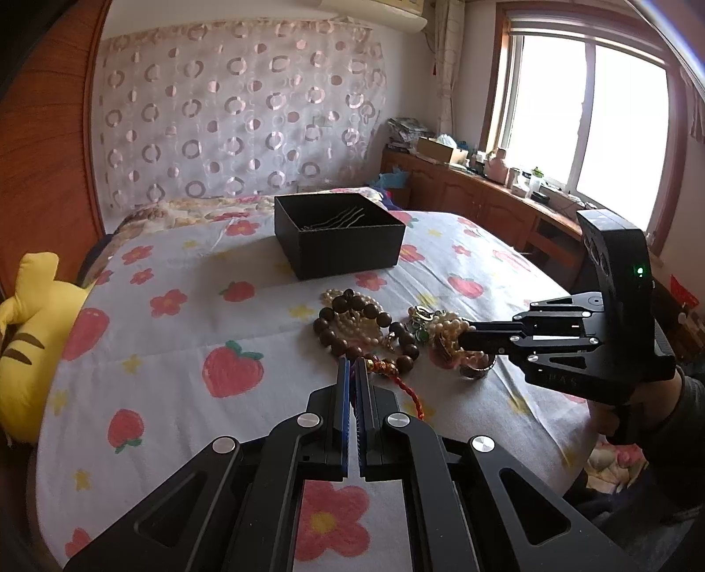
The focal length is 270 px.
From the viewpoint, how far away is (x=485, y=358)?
0.212 meters

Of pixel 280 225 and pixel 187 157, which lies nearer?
pixel 280 225

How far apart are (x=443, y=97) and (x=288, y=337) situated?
2.371 metres

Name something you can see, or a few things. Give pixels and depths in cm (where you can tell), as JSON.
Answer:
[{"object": "bed", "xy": [185, 335], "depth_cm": 20.4}, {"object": "yellow plush toy", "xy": [31, 343]}]

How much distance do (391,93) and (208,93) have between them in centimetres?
148.4

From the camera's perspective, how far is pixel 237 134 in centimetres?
159.2

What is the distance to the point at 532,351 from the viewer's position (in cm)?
15.2

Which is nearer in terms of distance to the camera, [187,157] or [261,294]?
[261,294]

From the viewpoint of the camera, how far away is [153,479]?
0.104m

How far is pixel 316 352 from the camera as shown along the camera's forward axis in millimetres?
212

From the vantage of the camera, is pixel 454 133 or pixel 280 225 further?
pixel 454 133

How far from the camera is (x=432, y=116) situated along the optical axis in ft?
6.264

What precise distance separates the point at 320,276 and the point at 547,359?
0.231 metres

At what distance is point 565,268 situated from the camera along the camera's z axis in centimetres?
103.4

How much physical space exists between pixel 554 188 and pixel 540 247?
600 millimetres

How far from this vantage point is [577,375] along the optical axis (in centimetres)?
11.2

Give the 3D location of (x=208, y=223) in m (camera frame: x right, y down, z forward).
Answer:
(-0.235, -0.125, 0.386)

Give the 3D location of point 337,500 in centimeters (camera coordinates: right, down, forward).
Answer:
(-0.8, 11.3, 12.2)
